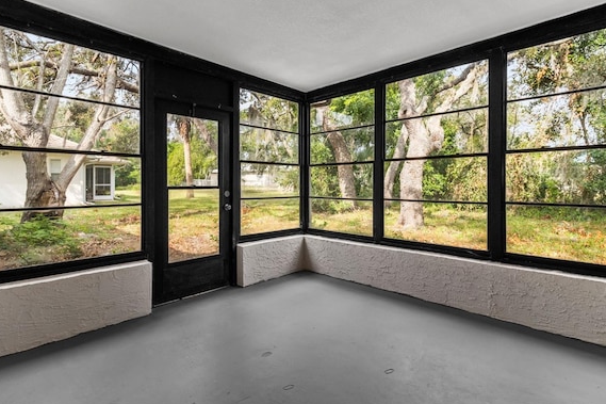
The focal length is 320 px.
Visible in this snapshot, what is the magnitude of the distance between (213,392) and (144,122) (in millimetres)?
2843

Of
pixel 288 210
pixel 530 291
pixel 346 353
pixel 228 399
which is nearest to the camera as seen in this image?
pixel 228 399

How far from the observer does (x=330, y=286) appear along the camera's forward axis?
446 centimetres

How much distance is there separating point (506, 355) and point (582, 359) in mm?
564

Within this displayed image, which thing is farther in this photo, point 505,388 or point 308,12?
point 308,12

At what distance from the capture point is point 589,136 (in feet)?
10.2

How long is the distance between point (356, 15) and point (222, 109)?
2155 mm

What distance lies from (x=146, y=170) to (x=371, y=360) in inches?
118

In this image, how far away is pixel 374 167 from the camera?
15.2 ft

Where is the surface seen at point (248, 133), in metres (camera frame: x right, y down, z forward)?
(-0.81, -1.01, 4.72)

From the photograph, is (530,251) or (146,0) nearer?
(146,0)

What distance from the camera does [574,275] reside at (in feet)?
9.75

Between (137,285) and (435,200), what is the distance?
361cm

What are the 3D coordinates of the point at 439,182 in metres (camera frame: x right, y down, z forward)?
(1.84, -0.26, 4.32)

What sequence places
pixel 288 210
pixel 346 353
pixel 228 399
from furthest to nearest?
pixel 288 210 > pixel 346 353 > pixel 228 399

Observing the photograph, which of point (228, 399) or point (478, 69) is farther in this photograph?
point (478, 69)

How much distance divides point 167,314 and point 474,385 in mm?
2932

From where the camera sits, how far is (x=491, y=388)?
7.21ft

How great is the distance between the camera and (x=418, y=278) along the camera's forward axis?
13.0 ft

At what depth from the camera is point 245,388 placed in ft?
7.14

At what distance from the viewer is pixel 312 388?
7.17 ft

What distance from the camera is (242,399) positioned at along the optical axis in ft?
6.78

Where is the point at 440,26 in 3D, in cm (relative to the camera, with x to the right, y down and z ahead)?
(136, -174, 318)
